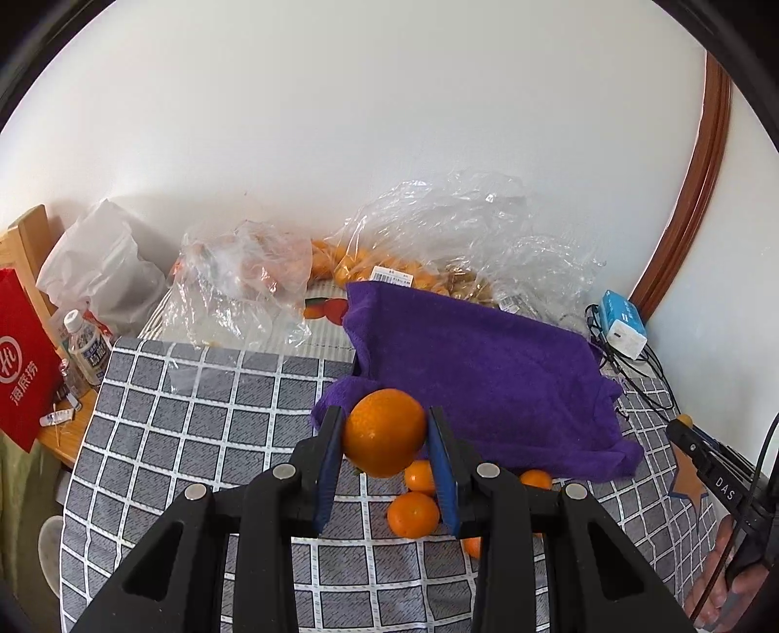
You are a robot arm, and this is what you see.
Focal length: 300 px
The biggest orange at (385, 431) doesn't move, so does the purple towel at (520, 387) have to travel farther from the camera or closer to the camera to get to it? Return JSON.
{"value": "closer"}
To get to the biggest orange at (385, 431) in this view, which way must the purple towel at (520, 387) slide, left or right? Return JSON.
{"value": "left"}
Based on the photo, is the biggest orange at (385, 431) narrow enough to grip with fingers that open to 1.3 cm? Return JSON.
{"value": false}
